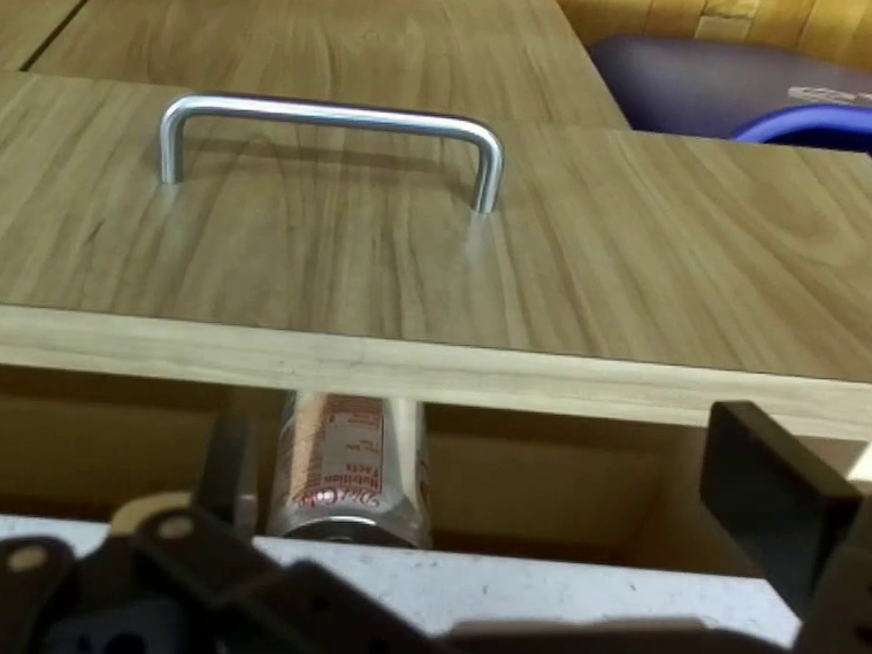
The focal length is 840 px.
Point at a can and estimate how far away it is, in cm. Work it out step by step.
Location: (346, 497)
Edges: (277, 463), (425, 474)
Apparent size = √((425 − 277)² + (474 − 463)²) = 148 px
Actual size ≈ 5.2 cm
Distance = focal length × actual size / apparent size = 840 × 5.2 / 148 = 29.5 cm
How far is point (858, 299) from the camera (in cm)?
26.4
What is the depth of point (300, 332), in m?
0.228
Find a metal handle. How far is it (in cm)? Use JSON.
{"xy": [275, 109], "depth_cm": 27.2}
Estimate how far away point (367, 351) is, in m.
0.230
